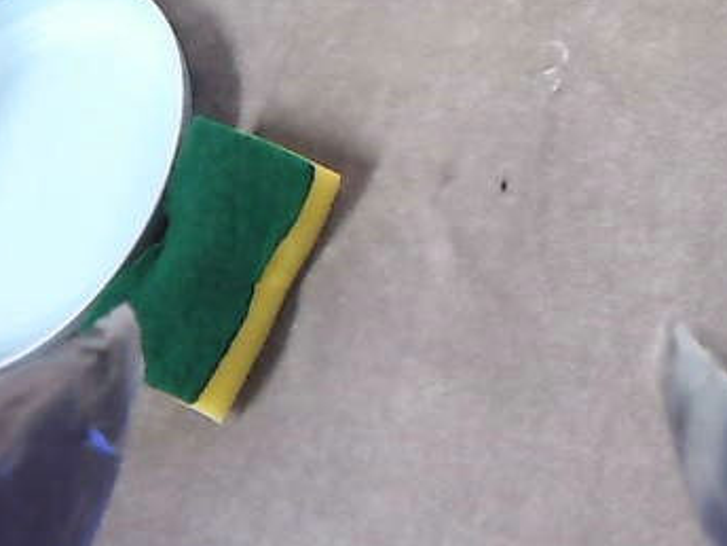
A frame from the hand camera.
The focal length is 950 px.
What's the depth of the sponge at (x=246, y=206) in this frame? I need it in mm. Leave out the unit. 355
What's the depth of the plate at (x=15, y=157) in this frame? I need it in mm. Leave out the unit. 460
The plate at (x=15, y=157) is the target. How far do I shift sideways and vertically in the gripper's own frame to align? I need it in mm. left by 184; down by 95
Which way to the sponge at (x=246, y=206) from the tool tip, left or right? left
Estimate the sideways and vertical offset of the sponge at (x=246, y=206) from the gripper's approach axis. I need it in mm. left by 57; down by 73
